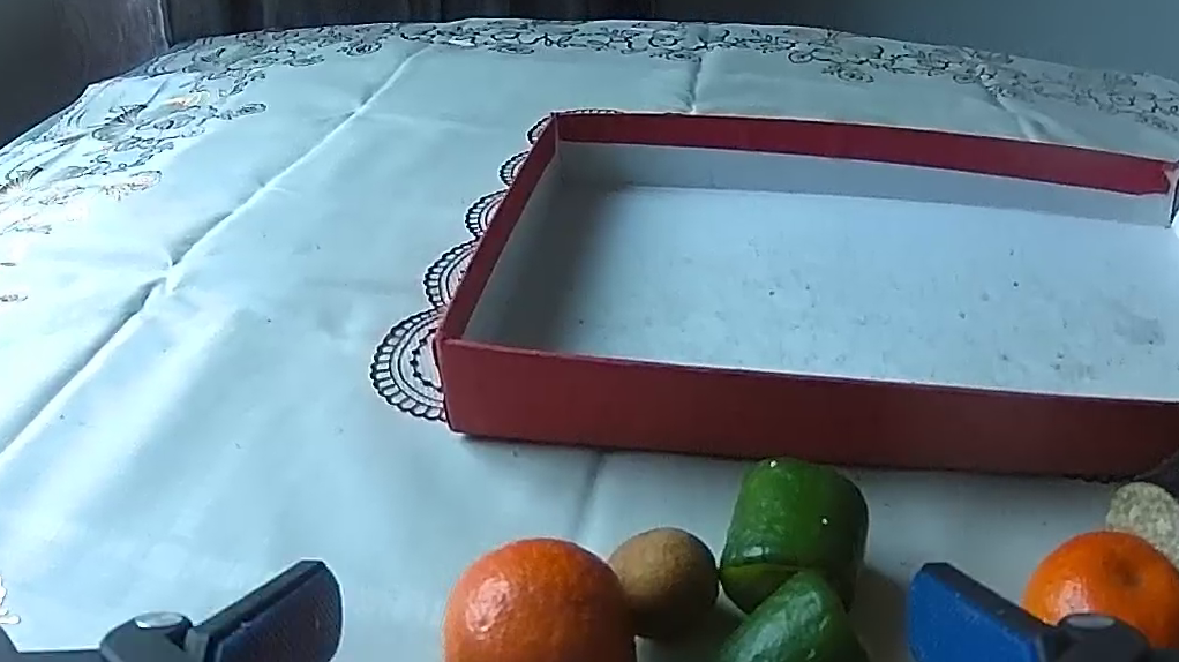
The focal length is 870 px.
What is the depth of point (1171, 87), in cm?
60.4
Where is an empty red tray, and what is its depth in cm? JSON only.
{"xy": [879, 426], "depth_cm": 22.7}
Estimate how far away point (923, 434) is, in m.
0.227
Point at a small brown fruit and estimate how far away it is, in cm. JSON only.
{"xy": [663, 584], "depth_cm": 18.4}
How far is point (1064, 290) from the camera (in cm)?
32.2
